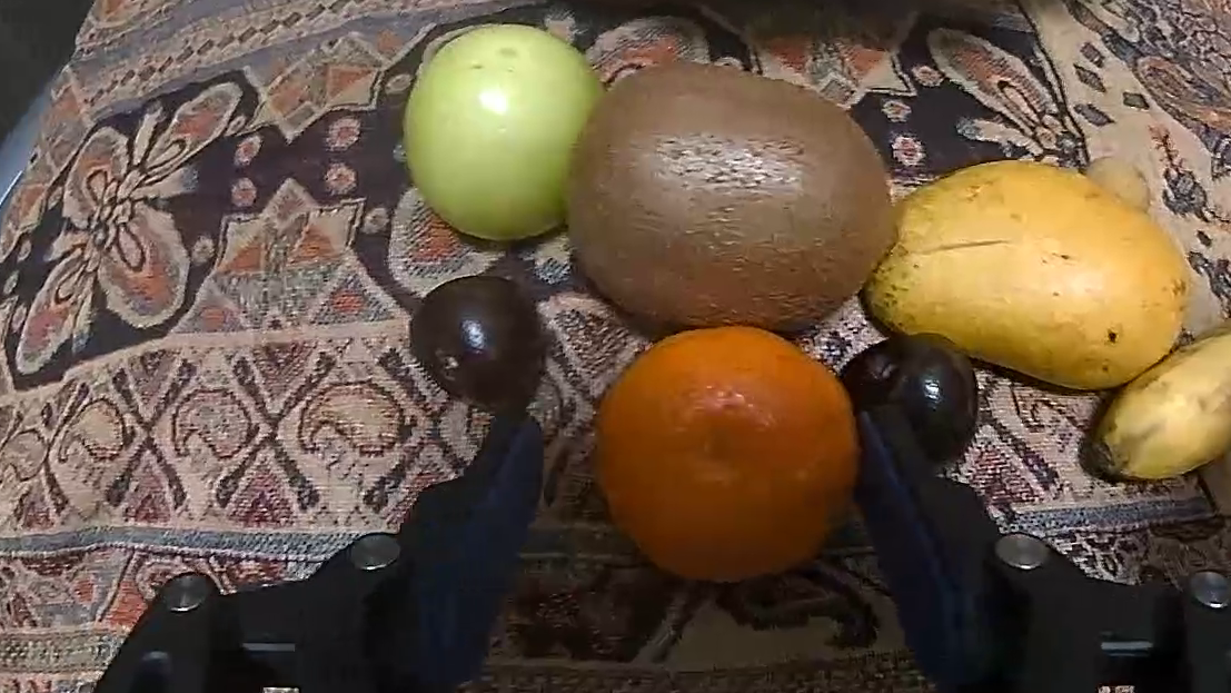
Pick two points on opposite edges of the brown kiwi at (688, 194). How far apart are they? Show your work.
Real span ≈ 5.8 cm
Opposite edges: (568, 190), (890, 201)
Span in the image = √((890 − 568)² + (201 − 190)²) = 322 px
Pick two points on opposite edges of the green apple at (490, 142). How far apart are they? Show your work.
Real span ≈ 4.5 cm
Opposite edges: (464, 231), (524, 27)
Span in the image = √((524 − 464)² + (231 − 27)²) = 213 px
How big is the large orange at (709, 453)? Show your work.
Real span ≈ 4.2 cm
Opposite edges: (595, 453), (856, 453)
Span in the image = 856 − 595 = 261 px
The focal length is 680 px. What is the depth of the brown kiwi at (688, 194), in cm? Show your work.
Distance = focal length × real span ÷ span in the image = 680 × 5.8 ÷ 322 = 12.2 cm
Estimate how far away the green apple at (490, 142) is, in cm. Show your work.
Distance = focal length × real span ÷ span in the image = 680 × 4.5 ÷ 213 = 14.4 cm
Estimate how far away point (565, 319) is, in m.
0.146
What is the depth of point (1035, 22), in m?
0.198
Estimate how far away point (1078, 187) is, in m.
0.131
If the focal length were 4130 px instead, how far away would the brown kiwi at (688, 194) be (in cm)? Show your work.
Distance = focal length × real span ÷ span in the image = 4130 × 5.8 ÷ 322 = 74.4 cm
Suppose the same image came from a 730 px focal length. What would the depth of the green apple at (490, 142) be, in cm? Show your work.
Distance = focal length × real span ÷ span in the image = 730 × 4.5 ÷ 213 = 15.4 cm
